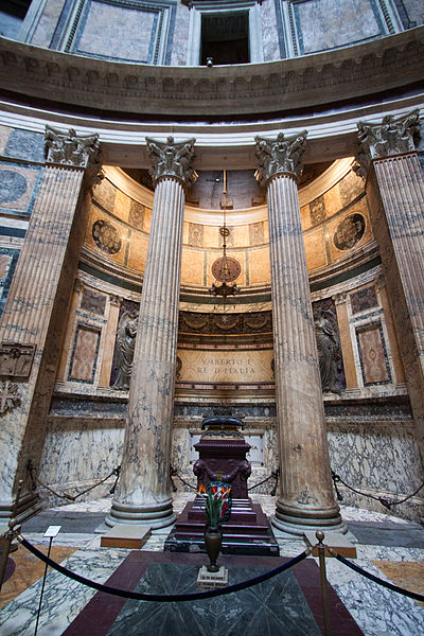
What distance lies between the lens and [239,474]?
4996 millimetres

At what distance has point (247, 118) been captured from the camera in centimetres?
841

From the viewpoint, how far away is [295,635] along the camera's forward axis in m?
2.51

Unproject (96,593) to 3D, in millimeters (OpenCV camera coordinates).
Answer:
(-1155, 2762, 3164)

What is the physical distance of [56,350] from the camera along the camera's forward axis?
22.7 feet

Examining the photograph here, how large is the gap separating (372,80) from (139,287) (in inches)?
328

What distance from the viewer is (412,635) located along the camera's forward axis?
263 cm

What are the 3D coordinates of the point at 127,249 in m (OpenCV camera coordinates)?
(-2.77, -2.25, 10.38)

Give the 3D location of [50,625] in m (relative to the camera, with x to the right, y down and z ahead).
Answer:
(-1.35, 2.58, 2.64)

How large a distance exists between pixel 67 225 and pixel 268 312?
22.0 ft

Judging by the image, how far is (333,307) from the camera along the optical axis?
30.3ft

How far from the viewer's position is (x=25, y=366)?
589 cm

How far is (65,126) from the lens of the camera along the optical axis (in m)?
8.06

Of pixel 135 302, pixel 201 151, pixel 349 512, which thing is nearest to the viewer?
pixel 349 512

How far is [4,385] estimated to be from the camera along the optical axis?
5711 millimetres

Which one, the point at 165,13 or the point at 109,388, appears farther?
the point at 165,13

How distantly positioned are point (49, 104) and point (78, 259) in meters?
4.13

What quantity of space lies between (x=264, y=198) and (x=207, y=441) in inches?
406

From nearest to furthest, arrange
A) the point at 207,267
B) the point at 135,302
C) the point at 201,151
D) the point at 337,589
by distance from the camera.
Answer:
the point at 337,589
the point at 201,151
the point at 135,302
the point at 207,267

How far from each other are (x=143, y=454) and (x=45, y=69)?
31.6 ft

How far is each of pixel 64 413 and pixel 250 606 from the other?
5.70 metres

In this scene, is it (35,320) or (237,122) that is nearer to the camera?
(35,320)

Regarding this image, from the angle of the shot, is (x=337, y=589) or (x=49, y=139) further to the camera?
(x=49, y=139)
